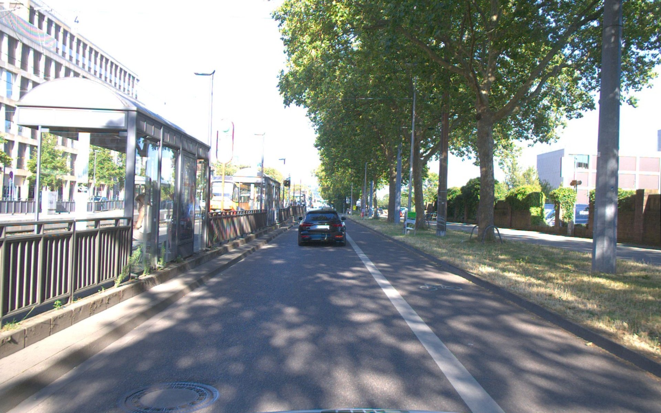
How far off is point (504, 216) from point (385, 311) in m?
41.1

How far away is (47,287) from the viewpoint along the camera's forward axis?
5.99m

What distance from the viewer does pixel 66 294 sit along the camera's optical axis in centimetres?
641

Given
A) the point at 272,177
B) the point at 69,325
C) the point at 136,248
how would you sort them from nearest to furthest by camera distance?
the point at 69,325 < the point at 136,248 < the point at 272,177

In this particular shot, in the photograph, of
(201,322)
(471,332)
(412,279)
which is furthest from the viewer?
(412,279)

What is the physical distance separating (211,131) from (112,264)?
7.82 m

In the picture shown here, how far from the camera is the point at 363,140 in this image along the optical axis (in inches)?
1915

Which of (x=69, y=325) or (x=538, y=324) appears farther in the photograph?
(x=538, y=324)

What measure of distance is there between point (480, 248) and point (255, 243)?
7.99m

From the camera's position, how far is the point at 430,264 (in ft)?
48.1

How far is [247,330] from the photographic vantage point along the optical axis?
22.2 ft

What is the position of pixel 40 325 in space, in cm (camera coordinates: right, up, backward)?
(-294, -116, -552)

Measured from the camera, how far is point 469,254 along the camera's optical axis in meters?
16.6

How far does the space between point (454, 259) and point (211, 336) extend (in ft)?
30.2

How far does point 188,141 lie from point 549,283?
7819 mm

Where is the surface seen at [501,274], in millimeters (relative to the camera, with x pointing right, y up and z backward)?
(3458, -1425, -11597)

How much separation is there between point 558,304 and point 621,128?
7529 mm

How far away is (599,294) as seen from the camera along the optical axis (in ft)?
30.8

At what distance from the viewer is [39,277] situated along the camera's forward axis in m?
5.77

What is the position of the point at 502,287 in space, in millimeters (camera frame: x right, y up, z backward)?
(2971, -1437, -9895)

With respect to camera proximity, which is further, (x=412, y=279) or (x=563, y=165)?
(x=563, y=165)

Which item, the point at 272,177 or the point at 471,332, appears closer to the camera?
the point at 471,332

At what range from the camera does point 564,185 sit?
3610 centimetres
